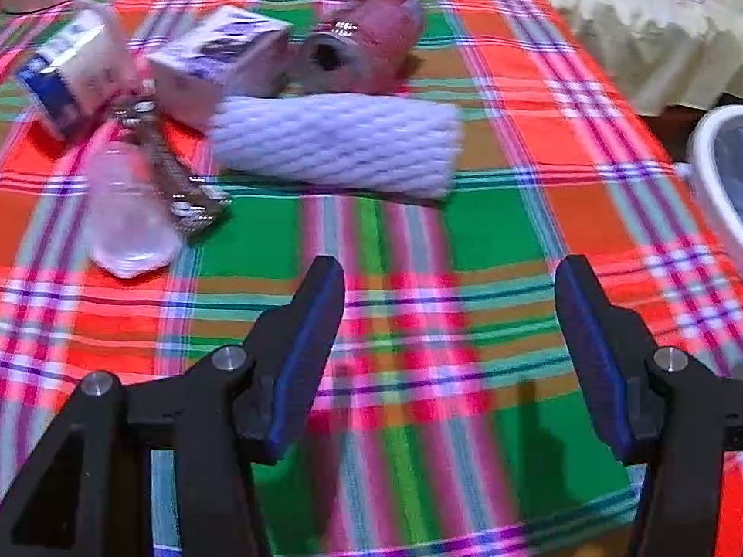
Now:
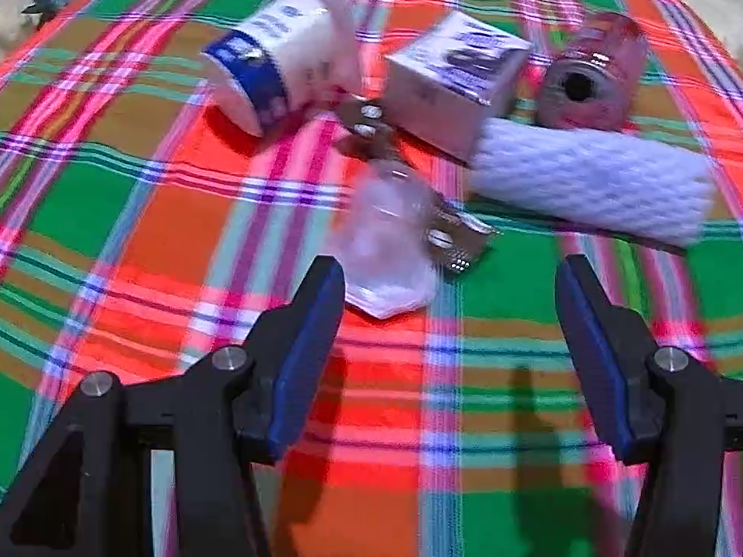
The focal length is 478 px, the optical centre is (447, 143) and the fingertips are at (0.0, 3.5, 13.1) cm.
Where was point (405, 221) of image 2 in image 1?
[150, 196]
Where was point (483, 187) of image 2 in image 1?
[225, 159]
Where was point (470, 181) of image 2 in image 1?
[217, 156]
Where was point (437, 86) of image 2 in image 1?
[184, 75]
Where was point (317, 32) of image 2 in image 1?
[96, 43]
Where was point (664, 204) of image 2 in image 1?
[402, 156]
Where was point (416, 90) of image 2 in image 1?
[173, 81]
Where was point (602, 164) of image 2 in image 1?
[327, 125]
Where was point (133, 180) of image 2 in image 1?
out of view
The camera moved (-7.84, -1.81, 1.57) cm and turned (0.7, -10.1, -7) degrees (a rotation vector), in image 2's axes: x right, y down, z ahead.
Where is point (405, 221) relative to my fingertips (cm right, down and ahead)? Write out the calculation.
Same point in image 1: (150, 196)
Lens distortion: too large to triangulate
Depth by eye ≈ 16.1 cm
Right of the camera = (x - centre x) × depth / focal length = (405 - 447) × 16.1 / 478 = -1.4 cm
Down from the camera = (y - centre y) × depth / focal length = (221 - 143) × 16.1 / 478 = 2.6 cm
From the fingertips = (right, down, depth) - fingertips = (-1.4, 2.6, 16.1) - (0.0, 3.5, 13.1) = (-1.4, -0.9, 3.0) cm
Is that point where the fingertips would close? no
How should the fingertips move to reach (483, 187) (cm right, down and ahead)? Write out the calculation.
Same point in image 1: (225, 159)
Lens distortion: too large to triangulate
Depth by eye ≈ 19.3 cm
Right of the camera = (x - centre x) × depth / focal length = (483 - 447) × 19.3 / 478 = 1.5 cm
Down from the camera = (y - centre y) × depth / focal length = (187 - 143) × 19.3 / 478 = 1.8 cm
From the fingertips = (right, down, depth) - fingertips = (1.5, 1.8, 19.3) - (0.0, 3.5, 13.1) = (1.5, -1.7, 6.2) cm
Is that point where the fingertips would close? no
